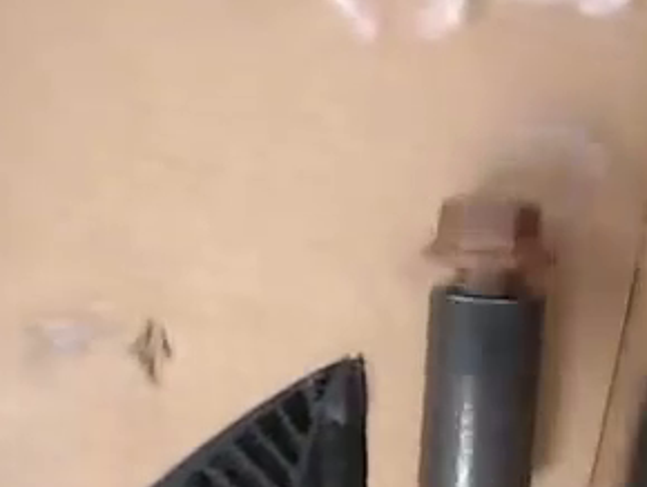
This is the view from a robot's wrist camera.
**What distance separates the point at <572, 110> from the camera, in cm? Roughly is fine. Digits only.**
19

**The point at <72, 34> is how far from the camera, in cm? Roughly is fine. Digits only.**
20

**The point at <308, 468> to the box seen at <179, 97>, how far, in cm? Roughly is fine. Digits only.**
10

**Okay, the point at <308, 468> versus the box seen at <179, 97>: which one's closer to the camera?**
point at <308, 468>

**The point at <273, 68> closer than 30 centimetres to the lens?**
yes

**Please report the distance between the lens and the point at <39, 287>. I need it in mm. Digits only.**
201

